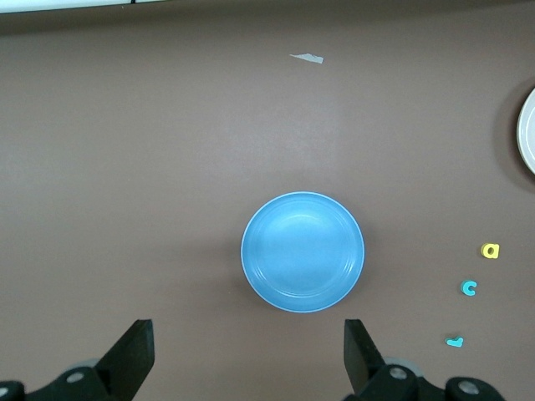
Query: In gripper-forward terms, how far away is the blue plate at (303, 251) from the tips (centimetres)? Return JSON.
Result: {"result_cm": 37.3}
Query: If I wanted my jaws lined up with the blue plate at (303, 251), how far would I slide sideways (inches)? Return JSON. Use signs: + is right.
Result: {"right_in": 2.5}
